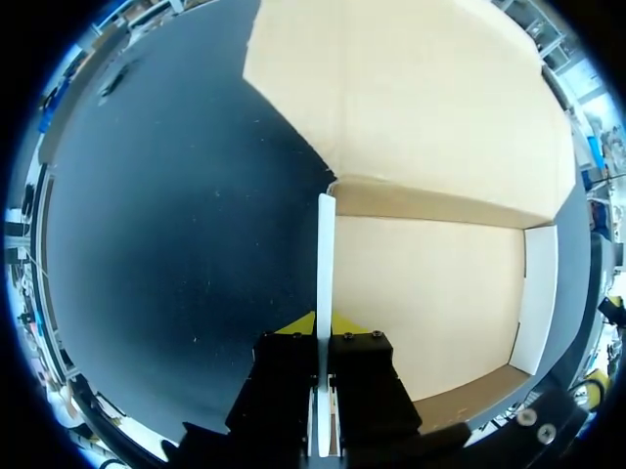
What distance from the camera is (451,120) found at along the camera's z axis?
12.6 cm

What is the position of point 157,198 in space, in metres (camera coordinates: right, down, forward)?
(-0.120, -0.032, 0.113)

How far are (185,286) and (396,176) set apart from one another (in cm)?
15.5

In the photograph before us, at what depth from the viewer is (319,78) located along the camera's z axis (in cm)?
12.1

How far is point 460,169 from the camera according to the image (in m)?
0.12

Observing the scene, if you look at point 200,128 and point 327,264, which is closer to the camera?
point 327,264

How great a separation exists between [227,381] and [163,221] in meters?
0.12

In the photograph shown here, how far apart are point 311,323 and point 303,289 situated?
0.094 ft

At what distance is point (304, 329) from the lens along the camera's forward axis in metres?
0.09

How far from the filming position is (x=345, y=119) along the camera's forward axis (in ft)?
0.40

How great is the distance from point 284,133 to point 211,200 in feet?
0.21

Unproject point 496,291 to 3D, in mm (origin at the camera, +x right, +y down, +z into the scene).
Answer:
(145, 42, 122)

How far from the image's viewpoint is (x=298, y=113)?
0.12 m

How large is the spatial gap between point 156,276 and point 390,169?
7.01 inches

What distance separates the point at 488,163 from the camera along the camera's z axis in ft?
0.42

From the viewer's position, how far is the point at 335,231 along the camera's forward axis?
0.12 metres

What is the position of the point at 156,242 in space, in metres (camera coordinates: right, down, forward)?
(-0.117, 0.001, 0.111)

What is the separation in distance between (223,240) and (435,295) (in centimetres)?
13.9

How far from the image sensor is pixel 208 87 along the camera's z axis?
0.12 m

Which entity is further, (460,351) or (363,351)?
(460,351)
